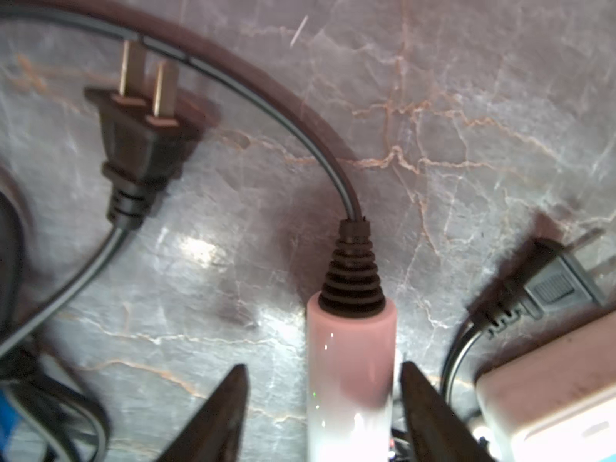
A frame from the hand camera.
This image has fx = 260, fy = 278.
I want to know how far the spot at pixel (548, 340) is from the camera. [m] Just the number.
0.125
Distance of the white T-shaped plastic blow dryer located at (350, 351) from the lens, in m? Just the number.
0.085
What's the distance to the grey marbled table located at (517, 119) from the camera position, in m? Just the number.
0.095
